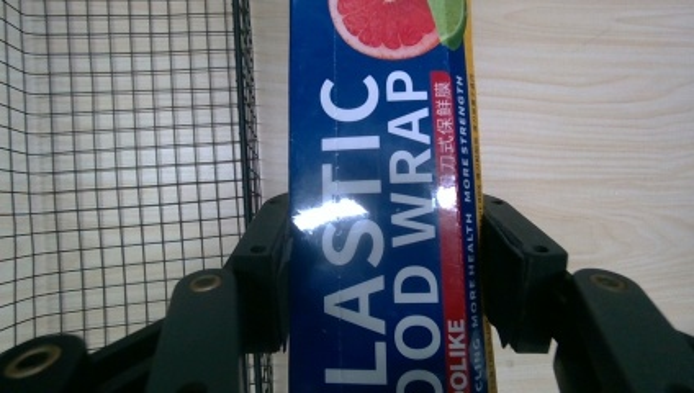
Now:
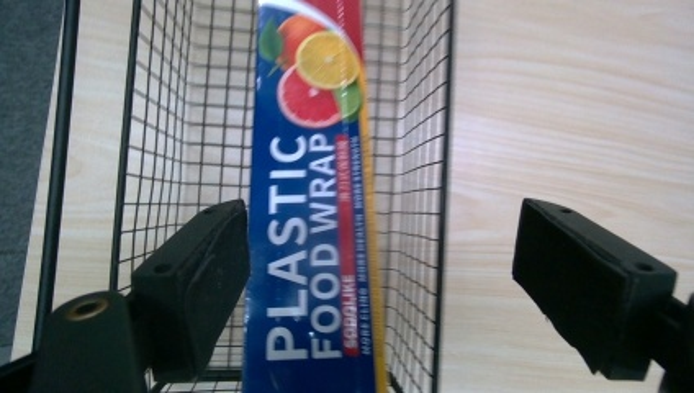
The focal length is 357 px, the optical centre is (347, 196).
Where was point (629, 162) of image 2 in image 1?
[512, 165]
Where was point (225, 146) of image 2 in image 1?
[80, 211]
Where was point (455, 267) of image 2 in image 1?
hidden
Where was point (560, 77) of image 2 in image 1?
hidden
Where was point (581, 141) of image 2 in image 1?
hidden
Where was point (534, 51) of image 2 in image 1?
hidden
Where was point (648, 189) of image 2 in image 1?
[536, 189]
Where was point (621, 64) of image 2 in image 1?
[490, 66]
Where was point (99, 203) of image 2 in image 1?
out of view
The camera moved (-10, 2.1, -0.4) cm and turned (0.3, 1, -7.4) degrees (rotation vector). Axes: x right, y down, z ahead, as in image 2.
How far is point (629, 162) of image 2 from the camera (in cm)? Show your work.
Match in image 1: (512, 165)
Lens distortion: small
Corrected for the turn = (512, 165) rotated by (-0.3, -1, 7.4) degrees = (507, 188)
Parallax in x = 507 - 629 = -122 px
Pixels from centre = 507 - 347 = 160 px
Depth = (focal length · move right - pixels from centre · move ahead) / parallax = (357 · (-10) - 160 · (-0.4)) / (-122) = (-3570 - (-64)) / (-122) = -3506 / (-122) = 28.7 cm
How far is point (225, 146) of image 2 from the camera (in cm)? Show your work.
Match in image 1: (80, 211)
Lens distortion: small
Corrected for the turn = (80, 211) rotated by (-0.3, -1, 7.4) degrees = (70, 178)
Parallax in x = 70 - 225 = -155 px
Pixels from centre = 70 - 347 = -277 px
Depth = (focal length · move right - pixels from centre · move ahead) / parallax = (357 · (-10) - (-277) · (-0.4)) / (-155) = (-3570 - 110.8) / (-155) = -3680.8 / (-155) = 23.7 cm
